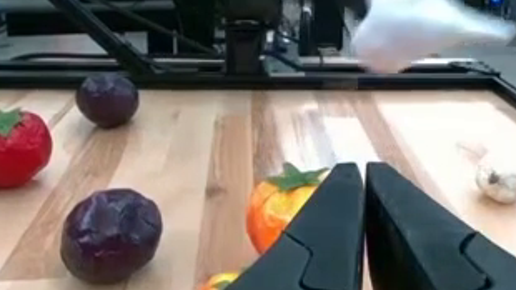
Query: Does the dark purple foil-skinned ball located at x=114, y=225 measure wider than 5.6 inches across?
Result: no
